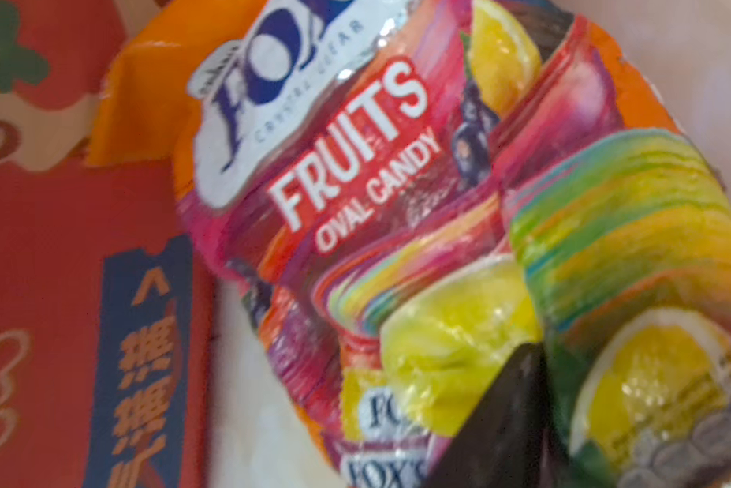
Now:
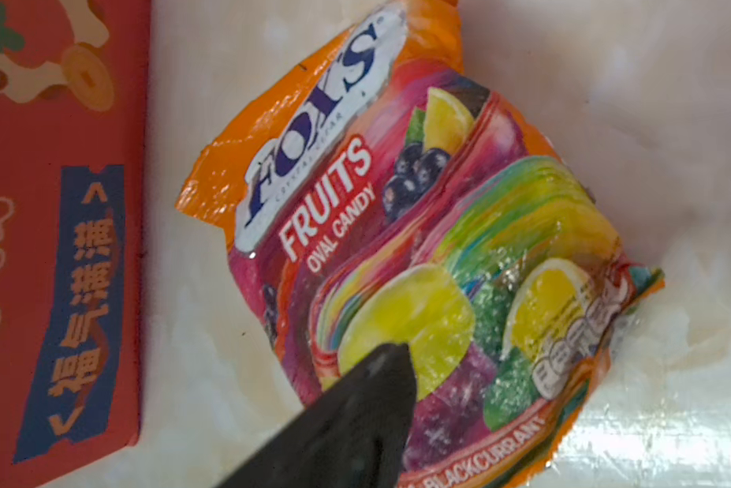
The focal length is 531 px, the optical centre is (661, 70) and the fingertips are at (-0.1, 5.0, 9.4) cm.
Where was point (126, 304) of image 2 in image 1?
[189, 419]
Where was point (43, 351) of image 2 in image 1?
out of view
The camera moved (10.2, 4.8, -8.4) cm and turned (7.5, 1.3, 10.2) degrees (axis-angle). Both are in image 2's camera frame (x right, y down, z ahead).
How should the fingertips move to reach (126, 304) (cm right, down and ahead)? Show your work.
Match in image 1: (189, 419)
Lens distortion: small
Without the rotation = (189, 419) rotated by (-7.5, -1.3, -10.2) degrees = (196, 632)
Parallax in y = 632 − 304 = 328 px
Pixels from centre = 632 − 70 = 562 px
Depth = (focal length × move down − pixels from centre × move ahead) ÷ parallax = (531 × 4.8 − 562 × (-8.4)) ÷ 328 = (2548.8 − (-4720.8)) ÷ 328 = 7269.6 ÷ 328 = 22.2 cm
Right of the camera ≈ -22.5 cm
Down from the camera ≈ 9.2 cm
From the fingertips = (right, down, depth) − fingertips = (-22.5, 9.2, 22.2) − (-0.1, 5.0, 9.4) = (-22.4, 4.2, 12.8) cm
Between the fingers? no
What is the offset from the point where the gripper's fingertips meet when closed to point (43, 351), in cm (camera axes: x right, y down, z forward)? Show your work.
Match in image 1: out of view, so can't triangulate
Depth by eye ≈ 19.5 cm
Right of the camera ≈ -22.8 cm
Down from the camera ≈ 9.7 cm
From the fingertips = (right, down, depth) − fingertips = (-22.8, 9.7, 19.5) − (-0.1, 5.0, 9.4) = (-22.7, 4.7, 10.1) cm
Between the fingers? no
